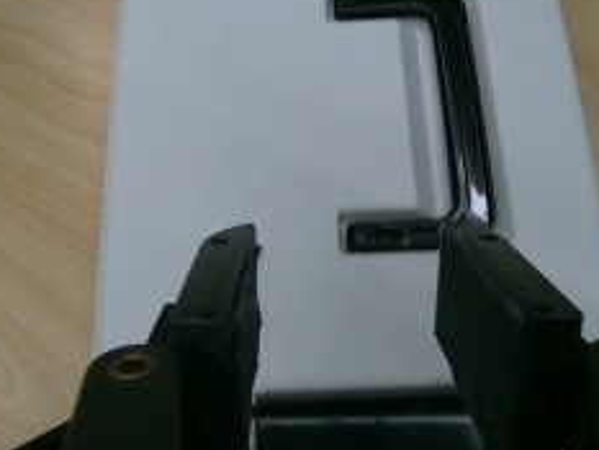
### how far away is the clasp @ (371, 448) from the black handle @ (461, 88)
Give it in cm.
13.2 centimeters.

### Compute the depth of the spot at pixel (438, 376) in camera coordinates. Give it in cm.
17.5 centimeters.

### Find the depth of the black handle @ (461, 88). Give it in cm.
20.9 centimeters.

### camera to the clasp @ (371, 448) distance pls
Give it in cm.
15.9 centimeters.

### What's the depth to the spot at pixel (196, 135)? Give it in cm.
20.7 centimeters.

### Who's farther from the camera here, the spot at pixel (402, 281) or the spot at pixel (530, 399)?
The spot at pixel (402, 281).

